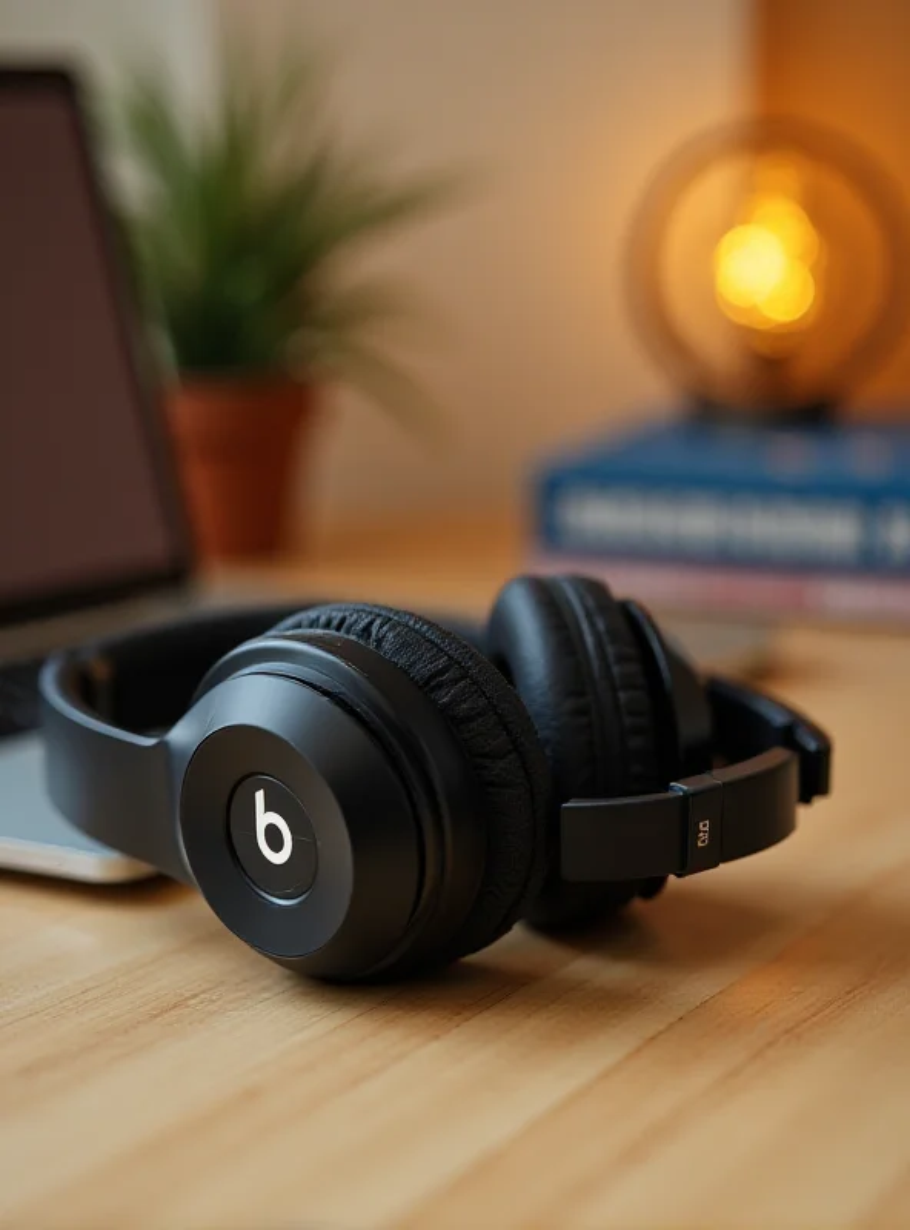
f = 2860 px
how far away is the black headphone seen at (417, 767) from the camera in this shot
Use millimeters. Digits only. 658
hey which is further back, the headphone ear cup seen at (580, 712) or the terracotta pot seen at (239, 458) terracotta pot
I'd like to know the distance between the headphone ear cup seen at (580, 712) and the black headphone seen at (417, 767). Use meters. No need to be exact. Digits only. 0.05
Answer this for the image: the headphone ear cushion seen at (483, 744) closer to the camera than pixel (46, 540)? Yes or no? Yes.
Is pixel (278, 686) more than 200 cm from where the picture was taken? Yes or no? No.
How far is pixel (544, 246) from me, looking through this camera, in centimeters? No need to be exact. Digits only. 166
